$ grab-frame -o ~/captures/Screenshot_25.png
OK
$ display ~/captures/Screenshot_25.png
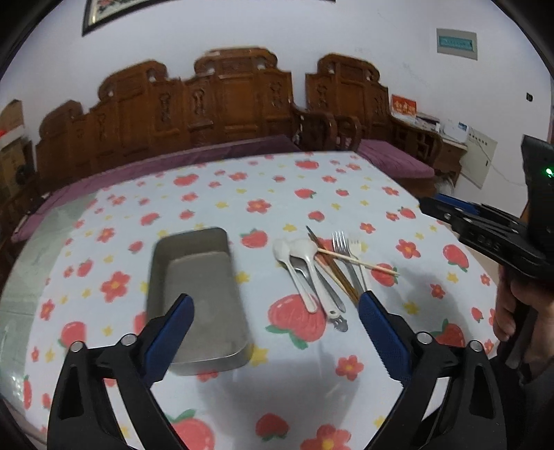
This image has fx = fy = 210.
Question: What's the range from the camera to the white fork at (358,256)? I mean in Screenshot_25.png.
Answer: 0.357 meters

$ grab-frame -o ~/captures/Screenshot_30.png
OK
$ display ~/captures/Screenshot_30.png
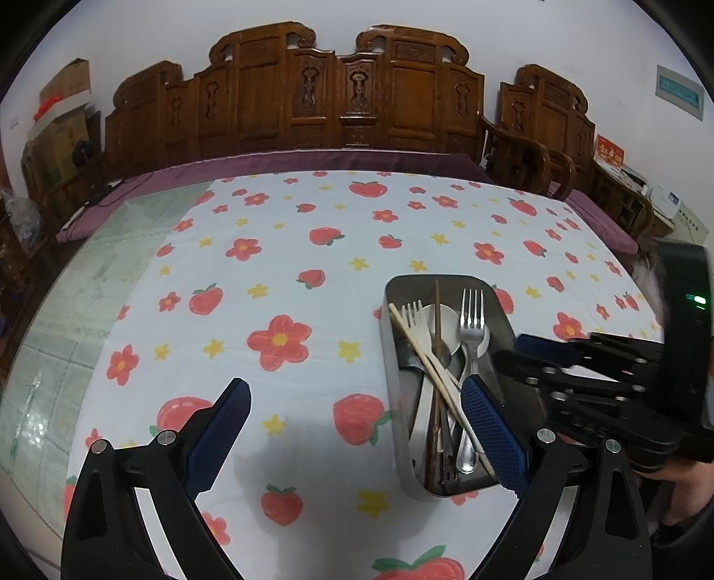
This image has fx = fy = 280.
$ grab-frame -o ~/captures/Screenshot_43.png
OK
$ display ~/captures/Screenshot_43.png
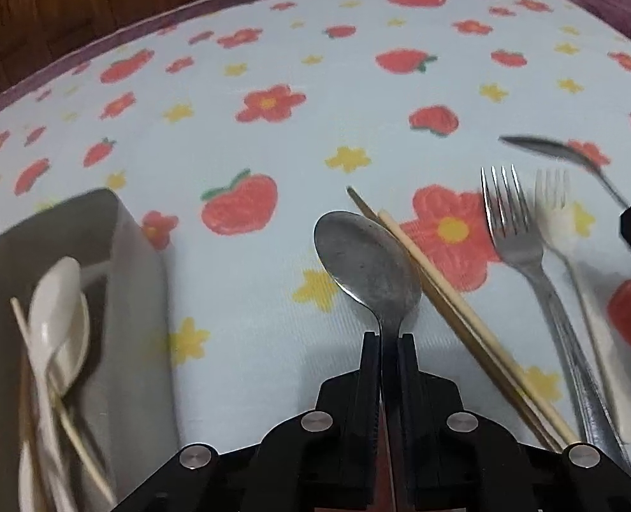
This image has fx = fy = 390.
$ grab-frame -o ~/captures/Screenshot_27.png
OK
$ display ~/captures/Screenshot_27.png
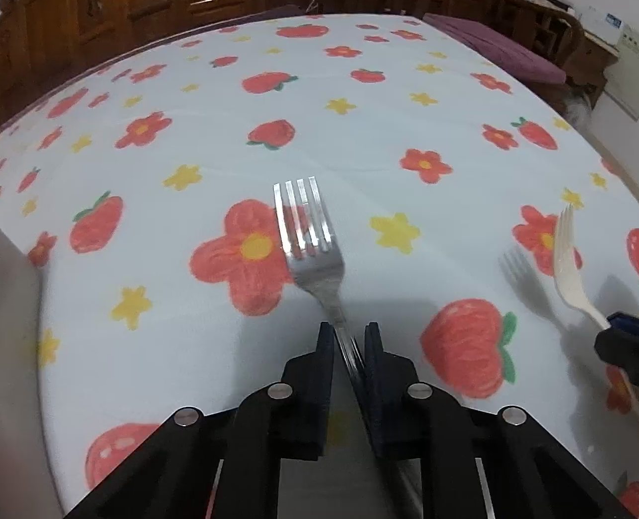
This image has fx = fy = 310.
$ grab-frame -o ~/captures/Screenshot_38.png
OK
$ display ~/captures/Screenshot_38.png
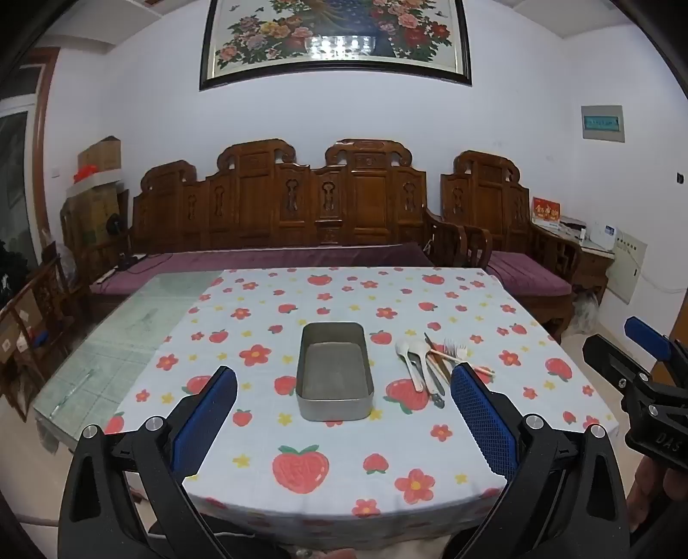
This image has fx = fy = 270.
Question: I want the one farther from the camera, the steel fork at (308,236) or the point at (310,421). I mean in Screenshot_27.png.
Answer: the steel fork at (308,236)

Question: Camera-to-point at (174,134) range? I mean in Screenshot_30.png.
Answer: 0.979 meters

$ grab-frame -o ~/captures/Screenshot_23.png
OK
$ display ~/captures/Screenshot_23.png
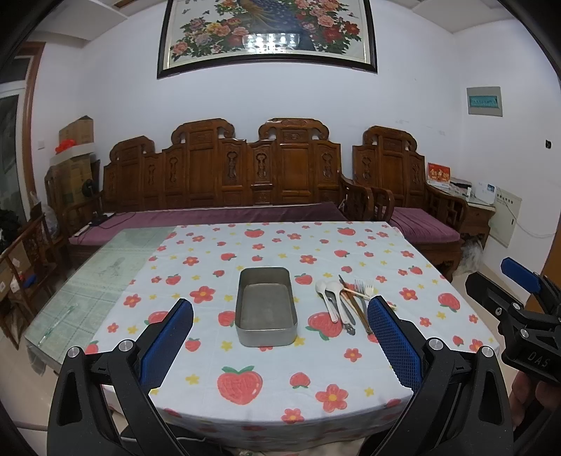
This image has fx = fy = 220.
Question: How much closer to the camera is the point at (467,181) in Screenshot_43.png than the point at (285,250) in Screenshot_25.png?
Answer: 0.133 meters

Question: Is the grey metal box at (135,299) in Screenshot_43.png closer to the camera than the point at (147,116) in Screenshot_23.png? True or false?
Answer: true

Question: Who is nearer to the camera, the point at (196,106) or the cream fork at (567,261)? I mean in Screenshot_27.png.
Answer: the cream fork at (567,261)

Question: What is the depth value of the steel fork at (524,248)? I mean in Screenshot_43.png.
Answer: 0.181 meters

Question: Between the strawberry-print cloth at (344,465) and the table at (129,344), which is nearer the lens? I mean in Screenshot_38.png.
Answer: the strawberry-print cloth

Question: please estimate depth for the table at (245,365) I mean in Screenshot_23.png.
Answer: 0.352 meters

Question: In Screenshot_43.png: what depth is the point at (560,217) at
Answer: 0.186 meters

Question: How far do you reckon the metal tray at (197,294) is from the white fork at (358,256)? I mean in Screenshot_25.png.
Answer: 0.275 meters

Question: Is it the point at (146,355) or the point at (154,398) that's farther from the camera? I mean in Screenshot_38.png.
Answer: the point at (146,355)

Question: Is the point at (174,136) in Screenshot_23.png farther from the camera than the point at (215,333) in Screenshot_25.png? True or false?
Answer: true

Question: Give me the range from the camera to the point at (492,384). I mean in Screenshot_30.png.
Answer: 0.252 meters

